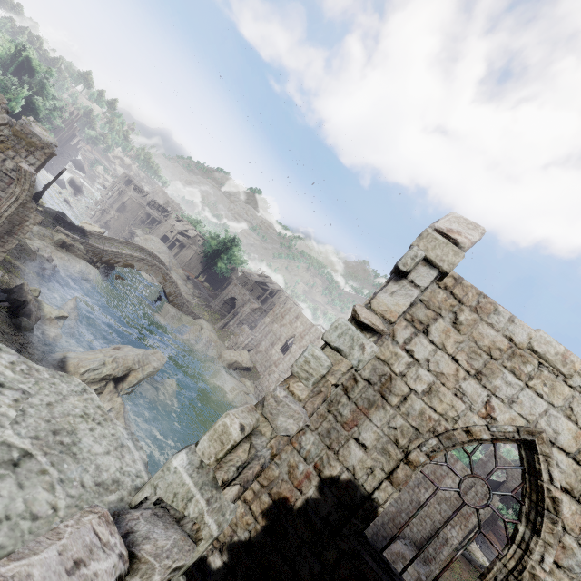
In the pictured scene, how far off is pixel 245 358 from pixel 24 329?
23866 millimetres

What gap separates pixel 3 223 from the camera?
16.2 meters

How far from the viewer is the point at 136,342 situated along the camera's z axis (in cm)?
2688

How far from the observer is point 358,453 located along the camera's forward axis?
4727 millimetres

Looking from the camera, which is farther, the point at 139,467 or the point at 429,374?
the point at 429,374

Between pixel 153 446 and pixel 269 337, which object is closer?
pixel 153 446

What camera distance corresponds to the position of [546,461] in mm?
4184

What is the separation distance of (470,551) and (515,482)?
17.5 meters

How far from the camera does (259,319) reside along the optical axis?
196ft

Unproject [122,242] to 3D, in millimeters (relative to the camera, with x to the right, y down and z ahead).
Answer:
(-20217, -5722, 34875)

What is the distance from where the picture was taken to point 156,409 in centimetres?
2061

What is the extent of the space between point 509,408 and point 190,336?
1412 inches

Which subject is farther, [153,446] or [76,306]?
[76,306]

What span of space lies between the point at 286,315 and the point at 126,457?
39.0 meters

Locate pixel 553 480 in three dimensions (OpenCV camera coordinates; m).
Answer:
(3.72, 2.69, 4.11)

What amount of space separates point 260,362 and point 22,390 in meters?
38.4

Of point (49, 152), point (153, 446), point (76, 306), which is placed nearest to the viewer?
point (153, 446)

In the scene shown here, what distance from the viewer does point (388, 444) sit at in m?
4.67

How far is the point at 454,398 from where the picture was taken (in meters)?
4.63

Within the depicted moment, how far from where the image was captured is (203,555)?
484 cm

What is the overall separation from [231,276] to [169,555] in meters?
76.7

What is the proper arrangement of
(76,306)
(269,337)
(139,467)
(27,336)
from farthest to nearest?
(269,337) > (76,306) > (27,336) > (139,467)

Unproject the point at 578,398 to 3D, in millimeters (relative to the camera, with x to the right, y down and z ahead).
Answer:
(4279, 1597, 4312)
